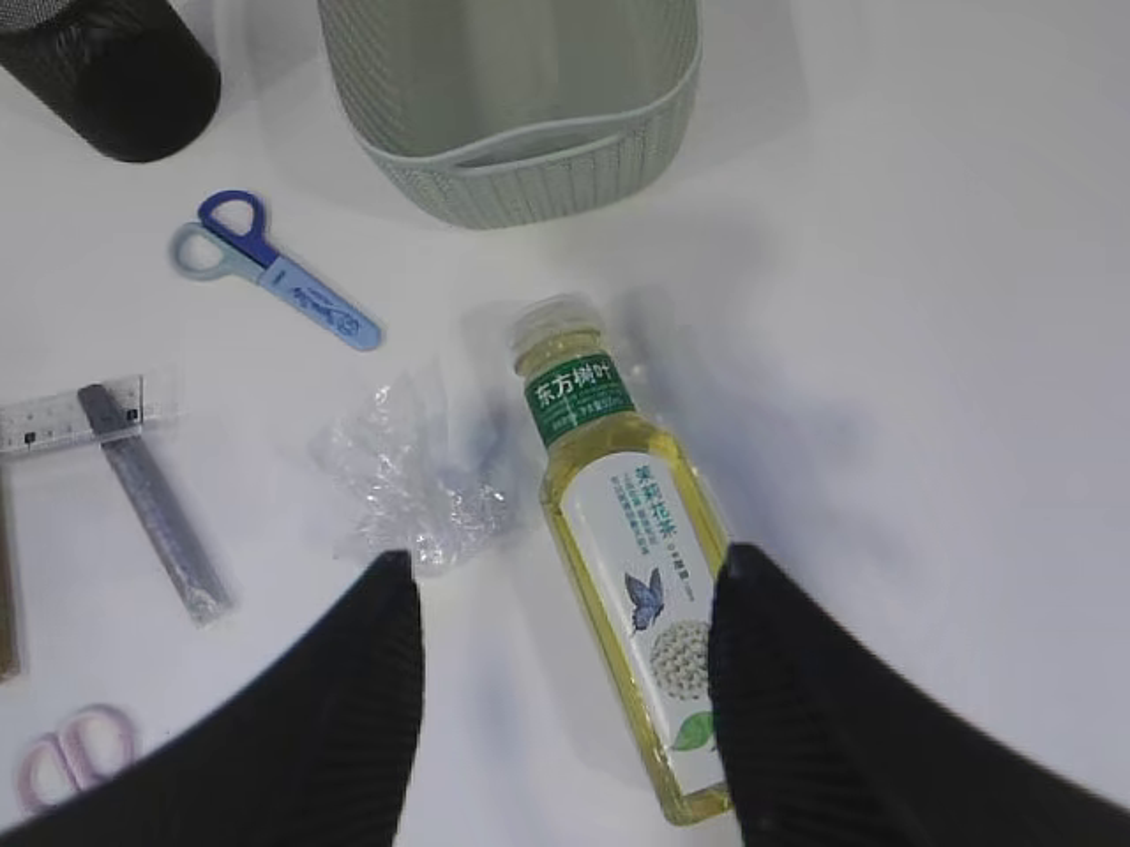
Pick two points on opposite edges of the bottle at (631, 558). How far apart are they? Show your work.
Real span ~ 6.0 cm
Edges: (572, 582), (720, 523)
Span in the image = sqrt((720 - 572)**2 + (582 - 523)**2) = 159 px
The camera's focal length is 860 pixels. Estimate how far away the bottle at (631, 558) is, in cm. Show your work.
Depth = focal length * real span / span in the image = 860 * 6.0 / 159 = 32.5 cm
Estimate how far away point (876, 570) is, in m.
0.36
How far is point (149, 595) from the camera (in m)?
0.40
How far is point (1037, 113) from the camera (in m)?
0.41
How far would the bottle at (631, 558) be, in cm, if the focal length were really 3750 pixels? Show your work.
Depth = focal length * real span / span in the image = 3750 * 6.0 / 159 = 141.5 cm
